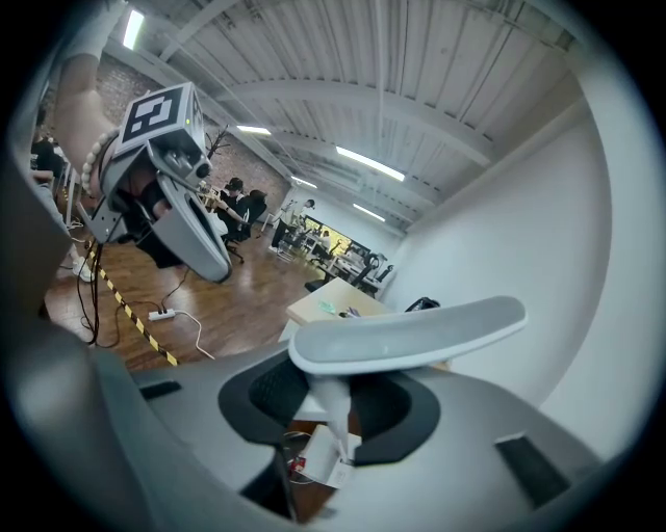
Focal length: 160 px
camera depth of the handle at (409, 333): 0.06 metres.
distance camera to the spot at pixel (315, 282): 2.00 metres.
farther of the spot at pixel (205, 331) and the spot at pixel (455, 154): The spot at pixel (455, 154).
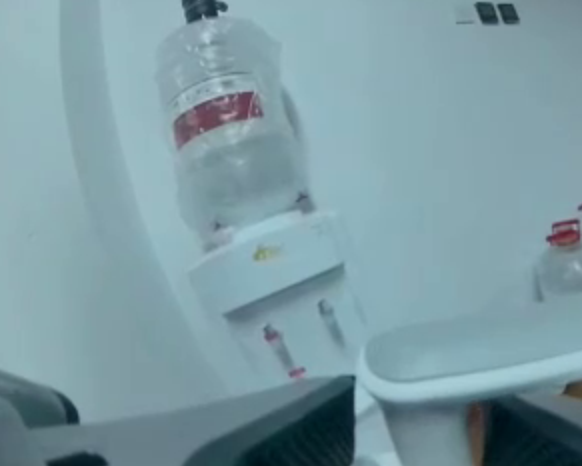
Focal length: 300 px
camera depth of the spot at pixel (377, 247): 0.86 metres.
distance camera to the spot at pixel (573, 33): 0.82 metres.
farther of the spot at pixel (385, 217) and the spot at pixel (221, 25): The spot at pixel (385, 217).
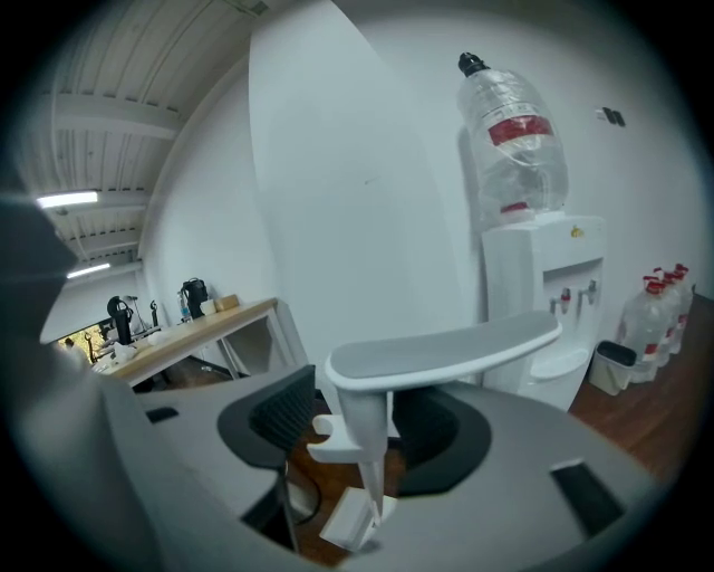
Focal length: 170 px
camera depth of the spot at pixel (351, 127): 0.36 metres.
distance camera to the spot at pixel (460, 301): 0.38 metres.
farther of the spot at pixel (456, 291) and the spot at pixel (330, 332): The spot at pixel (330, 332).
